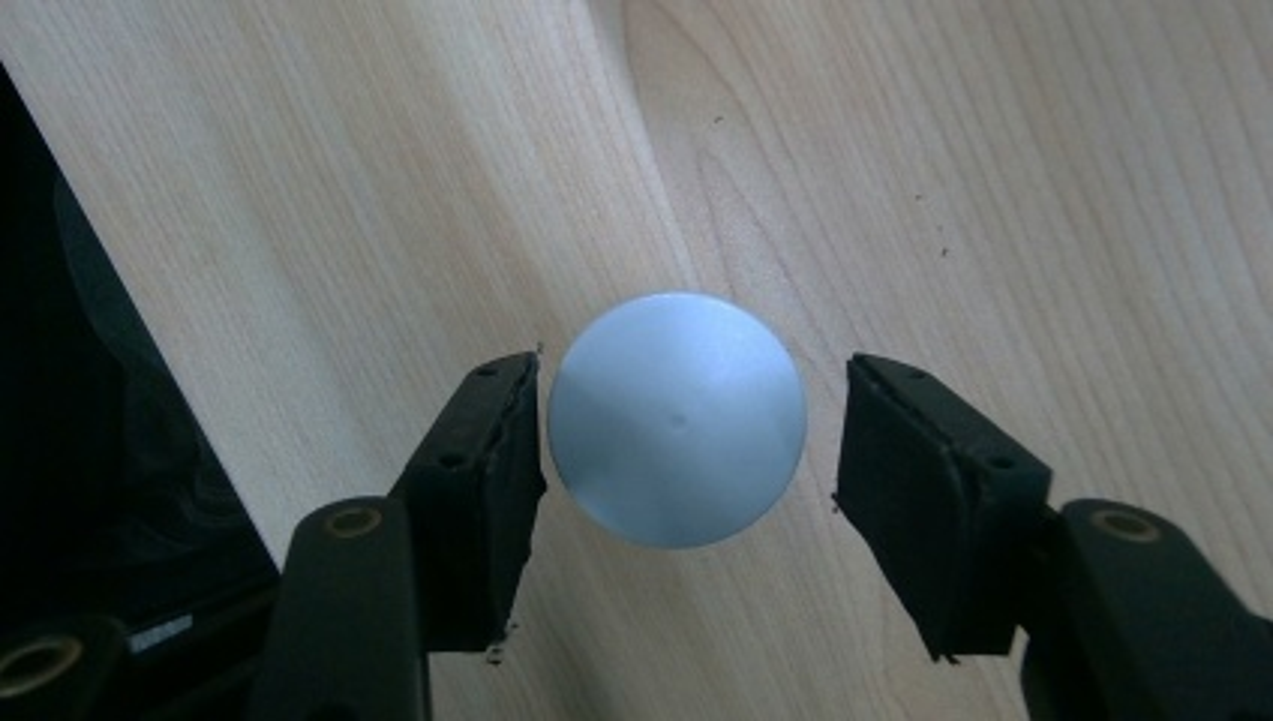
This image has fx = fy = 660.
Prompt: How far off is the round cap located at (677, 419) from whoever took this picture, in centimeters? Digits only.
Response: 9.9

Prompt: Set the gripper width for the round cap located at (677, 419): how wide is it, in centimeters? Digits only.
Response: 3.9

